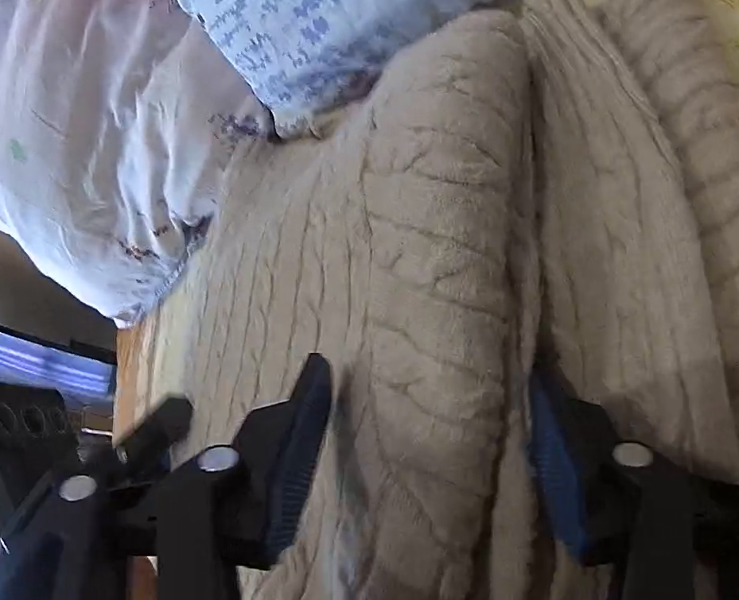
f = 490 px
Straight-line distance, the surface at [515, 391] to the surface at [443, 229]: 41 mm.
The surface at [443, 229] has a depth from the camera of 112 mm.
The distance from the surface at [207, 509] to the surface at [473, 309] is 67 mm.
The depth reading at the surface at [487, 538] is 94 mm.
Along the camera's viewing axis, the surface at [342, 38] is 197 mm out.
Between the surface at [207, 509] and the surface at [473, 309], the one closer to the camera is the surface at [207, 509].
